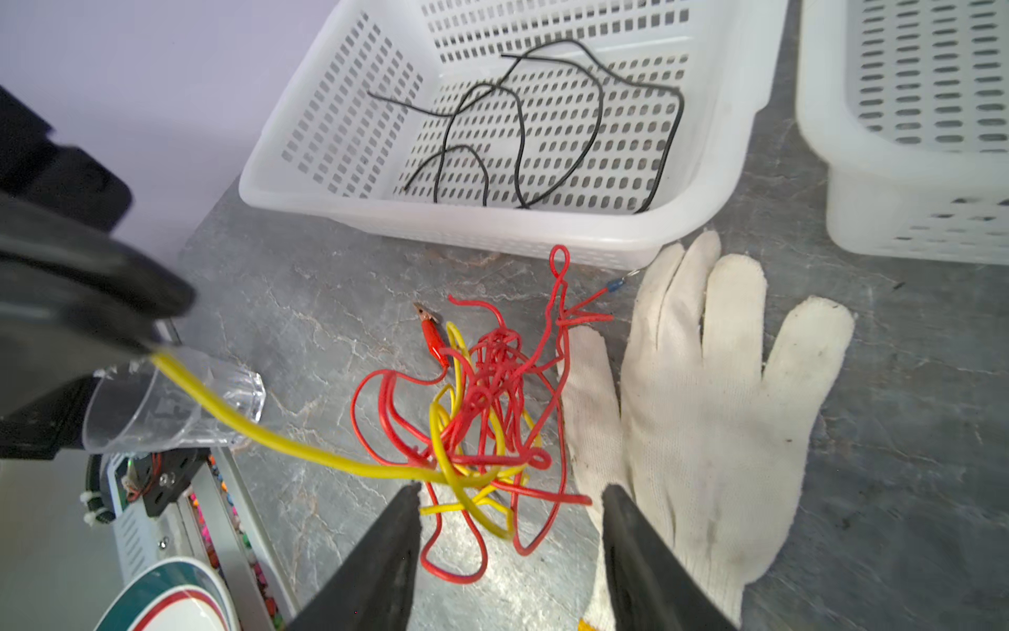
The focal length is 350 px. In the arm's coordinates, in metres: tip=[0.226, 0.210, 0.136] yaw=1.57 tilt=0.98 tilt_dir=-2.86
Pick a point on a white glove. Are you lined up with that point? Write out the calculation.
White glove: at (706, 439)
Going straight down, the gripper lands at: (592, 496)
Error right in the picture ≈ 0.062 m
Error up in the picture ≈ 0.025 m
Picture right, in the arm's axes = (cos(yaw), sin(yaw)) = (cos(1.57), sin(1.57)) = (0.001, 1.000)
Picture up, in the arm's axes = (-sin(yaw), cos(yaw)) = (-1.000, 0.001)
Move = error right × picture right + error up × picture up = 0.062 × (0.001, 1.000) + 0.025 × (-1.000, 0.001) = (-0.025, 0.062) m
New position = tip + move = (0.226, 0.210) + (-0.025, 0.062) = (0.201, 0.272) m
Length of the move = √((-0.025)² + 0.062²) = 0.067 m
Lined up (within 0.02 m)? 0.067 ≥ 0.02, so no
